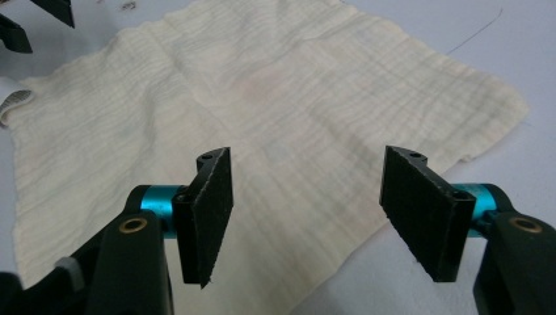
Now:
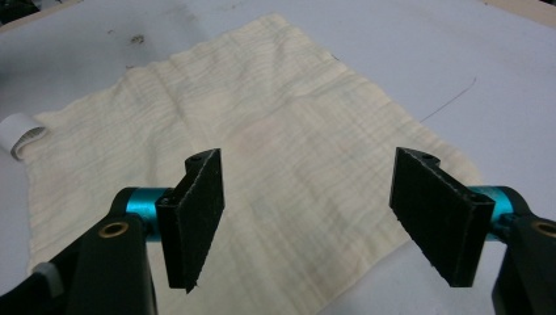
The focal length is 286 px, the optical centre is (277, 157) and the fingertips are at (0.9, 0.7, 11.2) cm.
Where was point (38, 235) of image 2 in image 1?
[25, 197]
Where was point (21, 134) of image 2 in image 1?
[4, 98]
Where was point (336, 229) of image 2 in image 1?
[363, 164]
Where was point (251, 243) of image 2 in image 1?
[266, 186]
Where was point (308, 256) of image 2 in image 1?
[334, 197]
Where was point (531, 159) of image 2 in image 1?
out of view
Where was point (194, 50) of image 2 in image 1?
[190, 8]
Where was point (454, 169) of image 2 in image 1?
[491, 93]
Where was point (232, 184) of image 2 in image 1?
[240, 129]
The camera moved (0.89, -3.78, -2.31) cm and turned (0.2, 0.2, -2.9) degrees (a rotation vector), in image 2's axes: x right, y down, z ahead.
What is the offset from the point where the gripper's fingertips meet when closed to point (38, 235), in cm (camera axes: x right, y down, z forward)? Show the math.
Same point in image 1: (25, 197)
Lens distortion: small
With the camera's turn undone = (25, 197) rotated by (-0.2, -0.2, 2.9) degrees = (21, 185)
Disparity in y = 185 − 235 = -50 px
Pixels from centre = 185 − 157 = 28 px
Depth = (focal length × move down − pixels from centre × move ahead) / disparity = (286 × (-3.78) − 28 × (-2.31)) / (-50) = (-1081.08 − (-64.68)) / (-50) = -1016.4 / (-50) = 20.3 cm
Right of the camera ≈ -17.1 cm
Down from the camera ≈ 5.7 cm
Offset = (right, down, depth) − fingertips = (-17.1, 5.7, 20.3) − (0.9, 0.7, 11.2) = (-18.0, 5.0, 9.1) cm
Between the fingers? no
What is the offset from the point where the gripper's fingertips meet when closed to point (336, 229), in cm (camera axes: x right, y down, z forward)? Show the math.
Same point in image 1: (363, 164)
Lens distortion: small
With the camera's turn undone = (363, 164) rotated by (-0.2, -0.2, 2.9) degrees = (361, 169)
Disparity in y = 169 − 229 = -60 px
Pixels from centre = 169 − 157 = 12 px
Depth = (focal length × move down − pixels from centre × move ahead) / disparity = (286 × (-3.78) − 12 × (-2.31)) / (-60) = (-1081.08 − (-27.72)) / (-60) = -1053.36 / (-60) = 17.6 cm
Right of the camera = (x − centre x) × depth / focal length = (336 − 277) × 17.6 / 286 = 3.6 cm
Down from the camera = (y − centre y) × depth / focal length = (229 − 157) × 17.6 / 286 = 4.4 cm
Offset = (right, down, depth) − fingertips = (3.6, 4.4, 17.6) − (0.9, 0.7, 11.2) = (2.7, 3.7, 6.4) cm
Between the fingers? no
